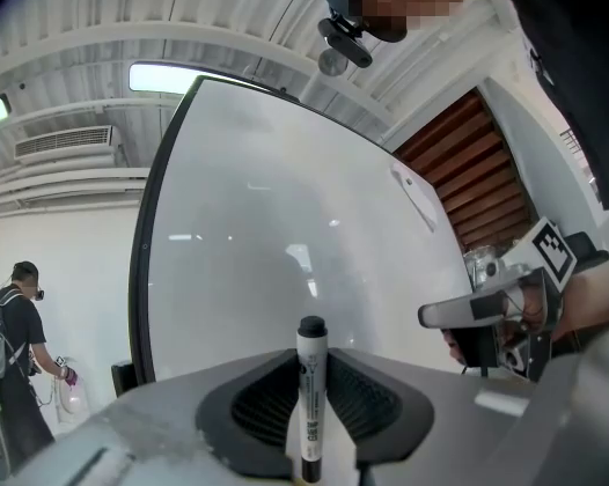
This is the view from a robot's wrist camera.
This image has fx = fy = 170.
1. Compare the point at (427, 127) with the white marker at (309, 405): which one is closer to the camera?
The white marker at (309, 405).
2. Please compare the point at (273, 107) and the point at (178, 341) and say which is nearer to the camera.
The point at (178, 341).
3. depth of the point at (318, 294)
Roughly is fine.
23cm.
4. How far is the point at (175, 236) from me, looking through this camera? Roughly is fine.
17cm.
5. I'd like to know which is nearer the camera: the point at (284, 354) or the point at (149, 260).
The point at (284, 354).
